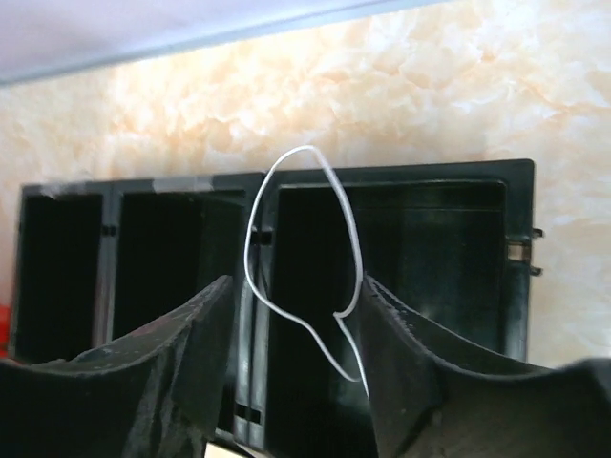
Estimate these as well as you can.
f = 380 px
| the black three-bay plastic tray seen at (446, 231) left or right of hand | right |
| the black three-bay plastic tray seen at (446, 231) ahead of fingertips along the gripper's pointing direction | 62 millimeters |
